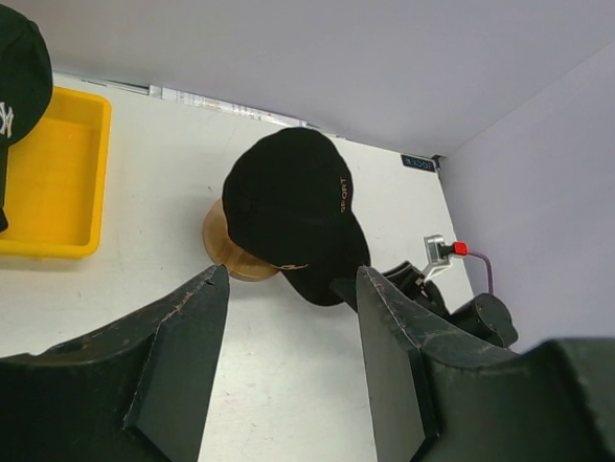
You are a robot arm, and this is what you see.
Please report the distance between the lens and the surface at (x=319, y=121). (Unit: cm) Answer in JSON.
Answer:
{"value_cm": 88.6}
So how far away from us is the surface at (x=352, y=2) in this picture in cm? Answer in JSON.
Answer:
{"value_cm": 62.6}
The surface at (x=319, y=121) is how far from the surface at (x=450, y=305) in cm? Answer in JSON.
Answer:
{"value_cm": 48.2}
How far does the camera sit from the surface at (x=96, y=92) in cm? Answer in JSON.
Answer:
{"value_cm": 66.6}
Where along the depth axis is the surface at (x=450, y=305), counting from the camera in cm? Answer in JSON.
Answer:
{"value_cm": 87.0}
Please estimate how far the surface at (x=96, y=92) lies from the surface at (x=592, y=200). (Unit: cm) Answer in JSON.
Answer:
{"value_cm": 90.6}
